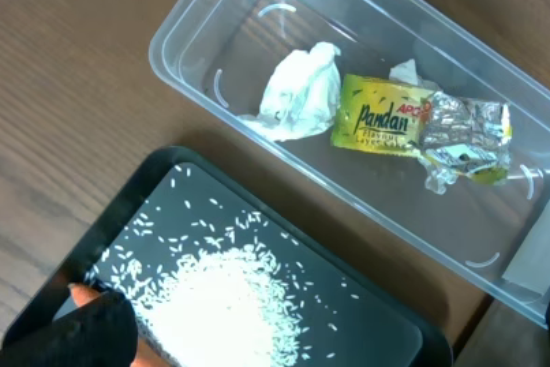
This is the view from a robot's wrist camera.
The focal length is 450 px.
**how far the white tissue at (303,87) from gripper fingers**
24.8 centimetres.

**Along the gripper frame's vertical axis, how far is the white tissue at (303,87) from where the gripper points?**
2.6 centimetres down.

